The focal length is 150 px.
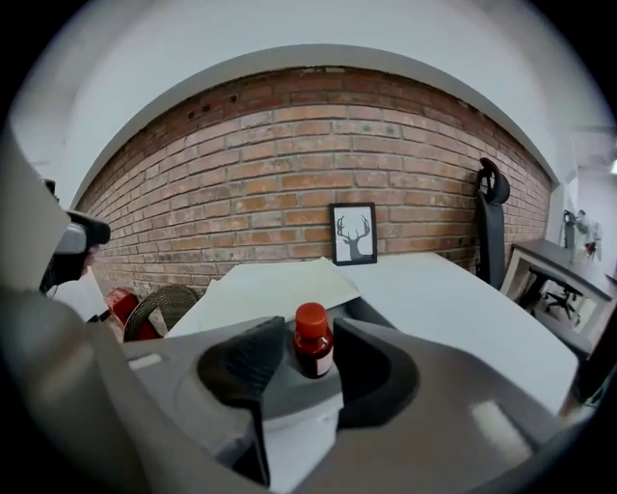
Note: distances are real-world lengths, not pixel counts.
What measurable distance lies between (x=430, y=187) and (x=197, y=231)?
925 millimetres

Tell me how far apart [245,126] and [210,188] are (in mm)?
250

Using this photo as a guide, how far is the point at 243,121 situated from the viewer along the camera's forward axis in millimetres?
379

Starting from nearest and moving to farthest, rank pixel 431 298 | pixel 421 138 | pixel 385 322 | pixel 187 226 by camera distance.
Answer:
pixel 385 322, pixel 431 298, pixel 421 138, pixel 187 226

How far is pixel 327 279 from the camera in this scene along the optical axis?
0.269 metres

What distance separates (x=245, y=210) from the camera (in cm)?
47.6

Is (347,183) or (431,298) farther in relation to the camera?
(347,183)

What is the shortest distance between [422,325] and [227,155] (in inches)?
28.03

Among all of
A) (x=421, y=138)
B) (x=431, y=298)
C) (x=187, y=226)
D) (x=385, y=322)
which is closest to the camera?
(x=385, y=322)

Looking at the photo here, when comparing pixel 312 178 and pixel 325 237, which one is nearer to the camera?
pixel 312 178

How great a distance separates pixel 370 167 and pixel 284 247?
0.403 meters

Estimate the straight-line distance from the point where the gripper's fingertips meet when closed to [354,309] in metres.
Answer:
0.162

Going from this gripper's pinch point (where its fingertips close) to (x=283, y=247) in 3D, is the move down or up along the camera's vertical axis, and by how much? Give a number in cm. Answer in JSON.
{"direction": "up", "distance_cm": 4.9}

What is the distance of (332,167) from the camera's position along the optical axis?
42.9 cm

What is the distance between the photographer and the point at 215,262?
0.540 meters

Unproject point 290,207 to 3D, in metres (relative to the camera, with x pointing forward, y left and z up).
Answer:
(0.472, 0.061, 0.128)

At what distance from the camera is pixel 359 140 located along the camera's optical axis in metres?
0.398

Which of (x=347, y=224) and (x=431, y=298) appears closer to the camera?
(x=431, y=298)

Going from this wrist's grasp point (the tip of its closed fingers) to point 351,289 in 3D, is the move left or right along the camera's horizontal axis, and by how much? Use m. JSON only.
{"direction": "right", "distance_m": 0.076}

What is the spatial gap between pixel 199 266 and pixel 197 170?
0.399 meters

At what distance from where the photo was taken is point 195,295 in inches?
20.86

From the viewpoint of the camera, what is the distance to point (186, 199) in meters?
0.460

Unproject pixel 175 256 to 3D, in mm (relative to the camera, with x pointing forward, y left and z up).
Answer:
(536, 620, -46)

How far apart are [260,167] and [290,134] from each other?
14.5cm

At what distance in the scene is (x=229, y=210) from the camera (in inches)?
18.74

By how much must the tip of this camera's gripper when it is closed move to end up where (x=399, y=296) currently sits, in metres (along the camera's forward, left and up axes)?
(0.195, -0.221, -0.066)

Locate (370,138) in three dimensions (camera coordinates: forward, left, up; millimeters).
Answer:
(394, -203, 356)
